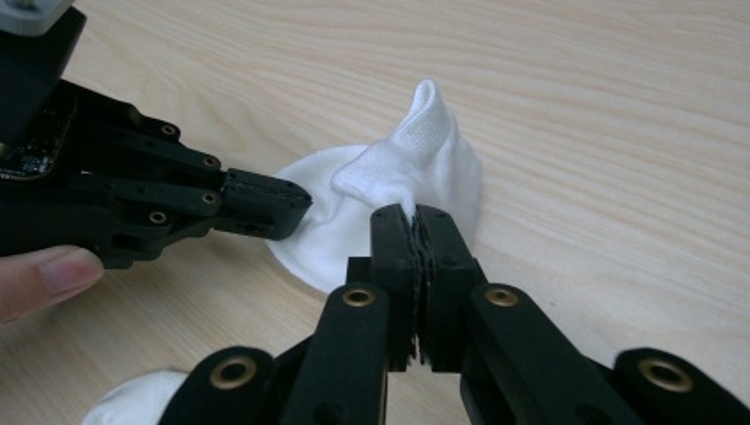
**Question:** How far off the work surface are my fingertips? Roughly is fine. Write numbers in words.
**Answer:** Seven centimetres

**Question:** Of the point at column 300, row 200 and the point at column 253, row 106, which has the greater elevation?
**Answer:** The point at column 300, row 200

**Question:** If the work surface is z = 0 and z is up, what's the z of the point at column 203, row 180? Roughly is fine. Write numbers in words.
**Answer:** Five centimetres

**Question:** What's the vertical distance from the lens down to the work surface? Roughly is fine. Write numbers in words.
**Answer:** Seventeen centimetres

